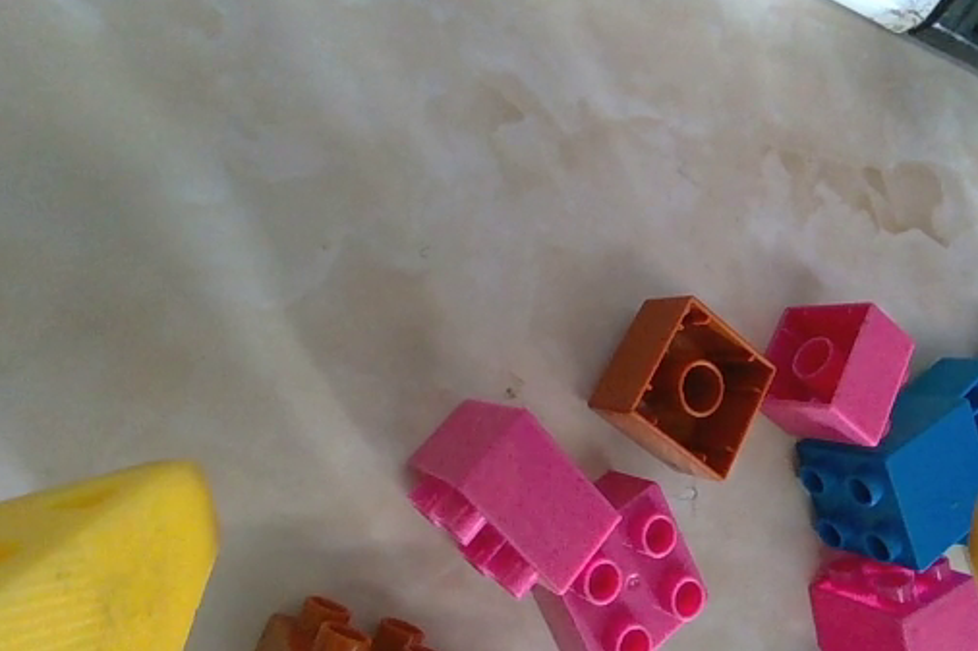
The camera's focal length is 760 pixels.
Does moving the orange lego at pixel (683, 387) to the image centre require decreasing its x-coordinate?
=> Yes.
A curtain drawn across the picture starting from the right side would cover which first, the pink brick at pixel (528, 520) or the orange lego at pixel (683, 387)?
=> The orange lego.
